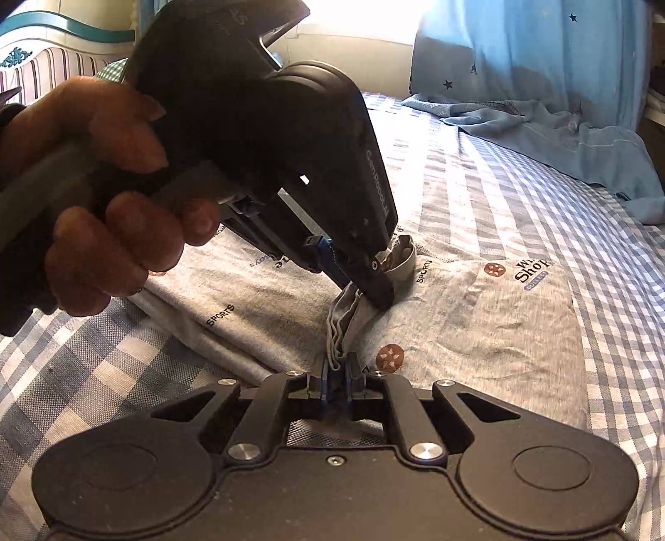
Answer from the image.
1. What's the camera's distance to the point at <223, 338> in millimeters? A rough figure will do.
163
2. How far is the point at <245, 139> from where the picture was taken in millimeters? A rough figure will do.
96
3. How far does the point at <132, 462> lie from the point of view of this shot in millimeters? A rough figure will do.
44
